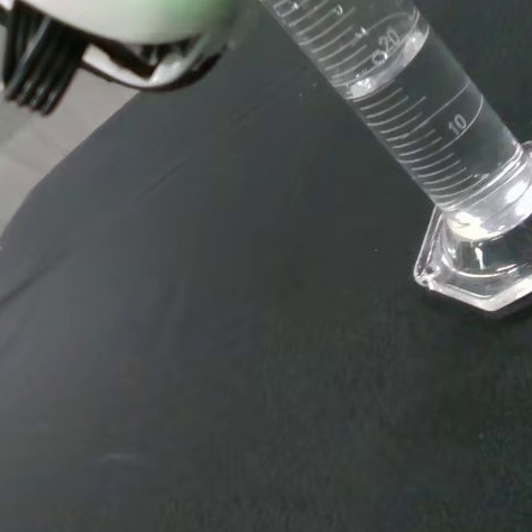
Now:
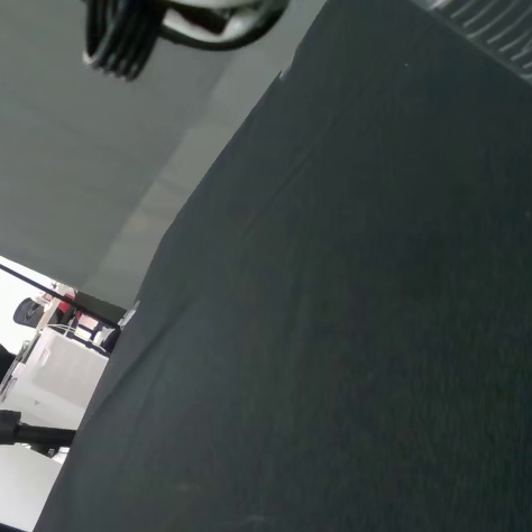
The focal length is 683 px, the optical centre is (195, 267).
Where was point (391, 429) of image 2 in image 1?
[240, 396]
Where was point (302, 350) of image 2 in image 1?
[172, 323]
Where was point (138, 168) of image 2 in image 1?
[9, 108]
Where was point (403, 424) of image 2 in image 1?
[250, 394]
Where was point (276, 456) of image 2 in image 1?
[138, 407]
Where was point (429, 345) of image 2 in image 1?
[279, 336]
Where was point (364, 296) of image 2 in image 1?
[232, 288]
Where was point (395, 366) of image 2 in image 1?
[251, 348]
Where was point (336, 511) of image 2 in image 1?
[186, 454]
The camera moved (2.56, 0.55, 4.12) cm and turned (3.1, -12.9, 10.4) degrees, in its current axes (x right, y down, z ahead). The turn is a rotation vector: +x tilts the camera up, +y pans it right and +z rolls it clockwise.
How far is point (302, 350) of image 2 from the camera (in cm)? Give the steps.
Same point in image 1: (172, 323)
Lens distortion: small
With the camera's turn undone = (172, 323) rotated by (-3.1, 12.9, -10.4) degrees = (341, 351)
Disparity in x = 341 − 302 = 39 px
Pixels from centre = 341 − 195 = 146 px
Depth = (focal length × move right − pixels from centre × move ahead) / disparity = (683 × 2.56 − 146 × 4.12) / 39 = (1748.48 − 601.52) / 39 = 1146.96 / 39 = 29.4 cm
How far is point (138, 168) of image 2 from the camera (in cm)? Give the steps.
Same point in image 1: (9, 108)
Lens distortion: small
With the camera's turn undone = (9, 108) rotated by (-3.1, 12.9, -10.4) degrees = (147, 172)
Disparity in x = 147 − 138 = 9 px, too small to triangulate
Depth by eye ≈ 181.7 cm
